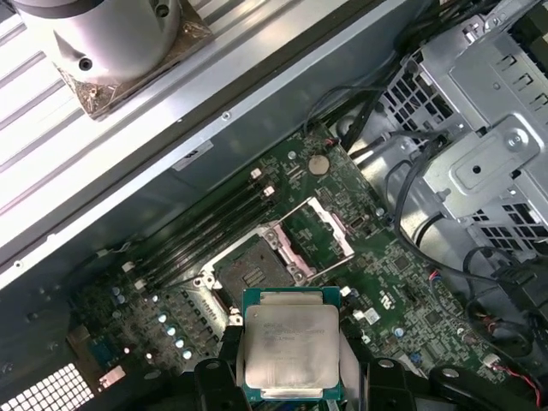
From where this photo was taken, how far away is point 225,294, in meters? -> Approximately 0.322m.
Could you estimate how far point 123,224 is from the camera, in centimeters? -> About 26.5cm.
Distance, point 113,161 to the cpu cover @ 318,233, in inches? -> Looks like 8.9in.
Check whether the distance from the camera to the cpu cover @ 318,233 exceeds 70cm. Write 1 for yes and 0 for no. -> 0
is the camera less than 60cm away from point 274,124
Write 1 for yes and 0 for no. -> 1
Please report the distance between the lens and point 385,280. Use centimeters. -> Looks like 32.2cm.
